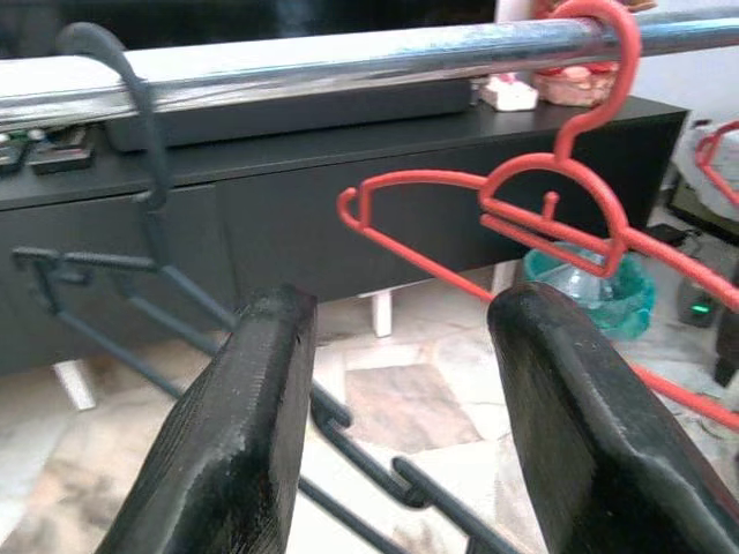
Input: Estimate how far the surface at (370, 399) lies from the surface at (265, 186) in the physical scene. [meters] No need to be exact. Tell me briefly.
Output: They're about 0.53 m apart.
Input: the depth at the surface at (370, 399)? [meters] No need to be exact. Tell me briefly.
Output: I'd estimate 1.06 m.
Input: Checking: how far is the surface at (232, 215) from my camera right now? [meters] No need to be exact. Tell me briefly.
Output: Looks like 0.84 m.
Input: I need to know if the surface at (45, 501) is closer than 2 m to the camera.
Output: Yes.
